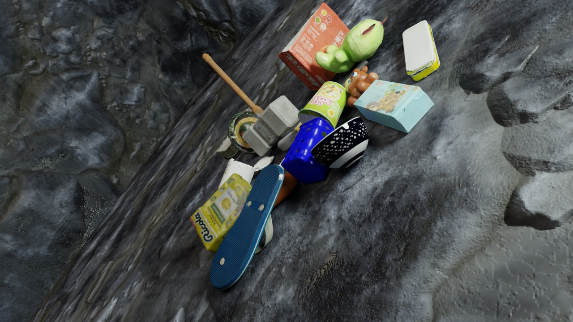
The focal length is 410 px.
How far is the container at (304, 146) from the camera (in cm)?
90.5
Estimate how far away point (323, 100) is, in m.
1.069
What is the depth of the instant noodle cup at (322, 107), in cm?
98.9
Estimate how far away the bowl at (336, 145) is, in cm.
81.1
